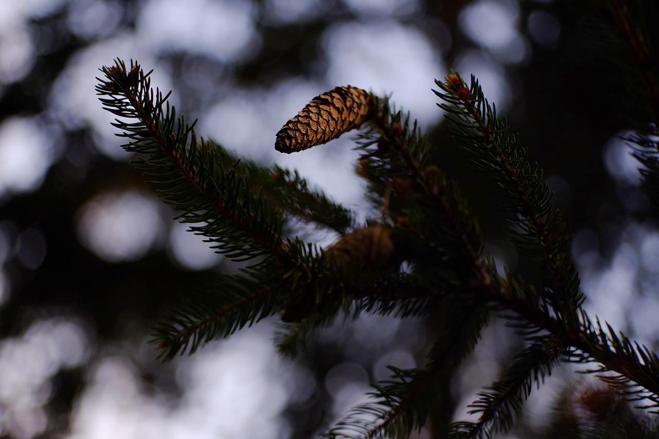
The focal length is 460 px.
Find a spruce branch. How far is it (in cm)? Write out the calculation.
Pixel: (515, 188)
Opposite edges: (451, 74), (576, 325)
Apparent span = sqrt((576 - 451)^2 + (325 - 74)^2) = 280 px
True span ≈ 15.0 cm
Depth = focal length * true span / apparent span = 460 * 15.0 / 280 = 24.6 cm
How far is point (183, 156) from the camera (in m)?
0.213
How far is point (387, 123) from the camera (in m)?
0.260
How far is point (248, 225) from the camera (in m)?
0.228
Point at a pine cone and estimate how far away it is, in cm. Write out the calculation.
Pixel: (324, 119)
Opposite edges: (275, 147), (369, 95)
Apparent span = sqrt((369 - 275)^2 + (147 - 95)^2) = 107 px
True span ≈ 5.3 cm
Depth = focal length * true span / apparent span = 460 * 5.3 / 107 = 22.8 cm
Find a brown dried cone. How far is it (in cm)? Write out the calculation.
Pixel: (350, 257)
Opposite edges: (281, 319), (391, 229)
Apparent span = sqrt((391 - 281)^2 + (319 - 229)^2) = 142 px
True span ≈ 8.7 cm
Depth = focal length * true span / apparent span = 460 * 8.7 / 142 = 28.2 cm
